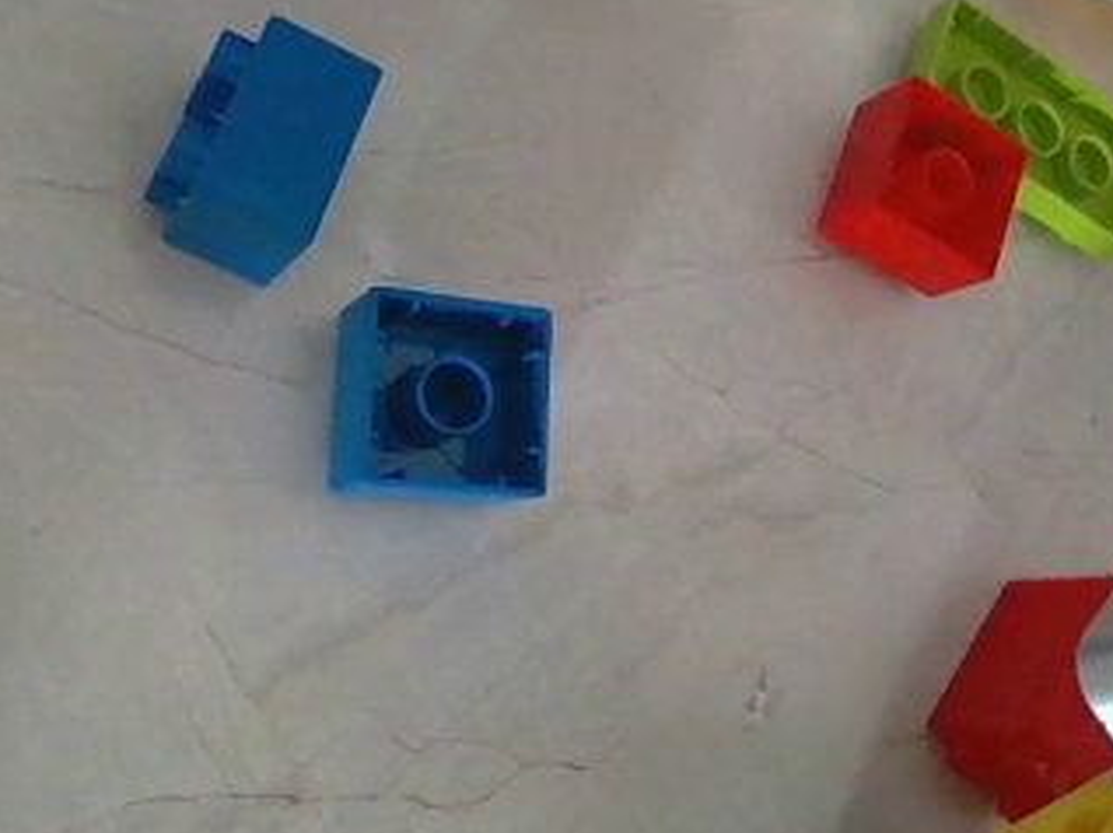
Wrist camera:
If the picture were rotated 90 degrees to the right, would the lime green brick at <1086, 145> sit above or below the blue lego at <246, 173>? Answer: Below
Scanning this image right to left, as in Arabic, would you reach the lime green brick at <1086, 145> after or before the centre? Answer: Before
